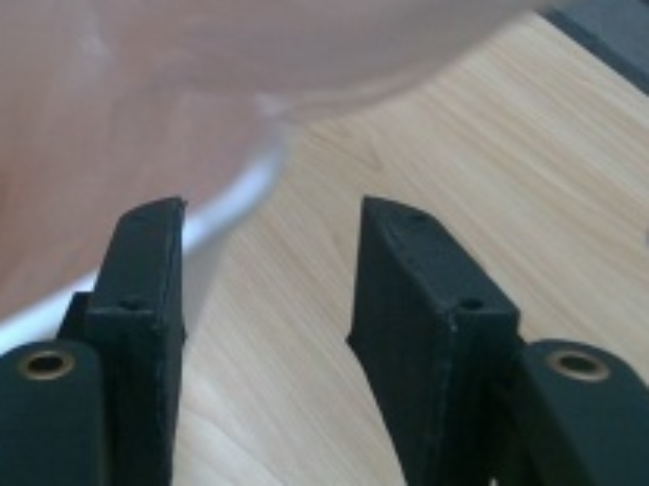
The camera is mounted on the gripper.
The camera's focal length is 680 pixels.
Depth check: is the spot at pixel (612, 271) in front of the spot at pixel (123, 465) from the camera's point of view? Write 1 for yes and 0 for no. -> 0
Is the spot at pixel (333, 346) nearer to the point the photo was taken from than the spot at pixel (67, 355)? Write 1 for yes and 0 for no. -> 0
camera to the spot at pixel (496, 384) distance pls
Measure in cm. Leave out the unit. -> 7.9
